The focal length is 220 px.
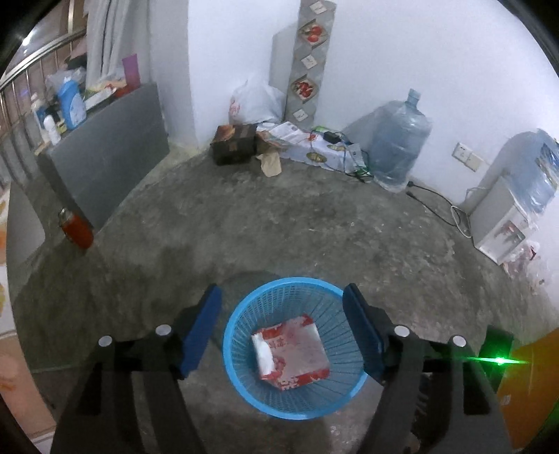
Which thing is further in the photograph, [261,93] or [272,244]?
[261,93]

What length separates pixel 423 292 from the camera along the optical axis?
1.987ft

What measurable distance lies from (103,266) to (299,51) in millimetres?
1134

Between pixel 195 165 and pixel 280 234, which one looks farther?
pixel 195 165

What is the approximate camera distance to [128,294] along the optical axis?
506 mm

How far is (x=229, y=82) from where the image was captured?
2.594 ft

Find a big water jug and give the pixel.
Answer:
(398, 140)

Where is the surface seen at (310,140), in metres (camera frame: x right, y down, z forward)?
(0.136, -0.414, 0.869)

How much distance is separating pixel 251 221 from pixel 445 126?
3.215 ft

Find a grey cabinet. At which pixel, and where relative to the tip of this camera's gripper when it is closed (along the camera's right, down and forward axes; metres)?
(105, 157), offset (-0.612, -0.308, 0.401)

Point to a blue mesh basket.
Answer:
(245,307)

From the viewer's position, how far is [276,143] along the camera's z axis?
820 millimetres

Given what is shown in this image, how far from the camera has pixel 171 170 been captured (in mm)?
829

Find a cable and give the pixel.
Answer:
(430, 210)

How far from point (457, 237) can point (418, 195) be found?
0.30 metres

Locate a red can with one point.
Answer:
[75, 227]

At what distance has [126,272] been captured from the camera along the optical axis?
0.54 metres

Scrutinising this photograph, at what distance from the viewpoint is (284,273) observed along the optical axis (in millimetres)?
610

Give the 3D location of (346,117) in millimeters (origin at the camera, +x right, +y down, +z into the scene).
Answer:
(341, -600, 943)

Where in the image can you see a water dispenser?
(503, 217)

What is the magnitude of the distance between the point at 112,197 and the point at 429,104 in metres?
1.39

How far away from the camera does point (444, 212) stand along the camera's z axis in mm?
873
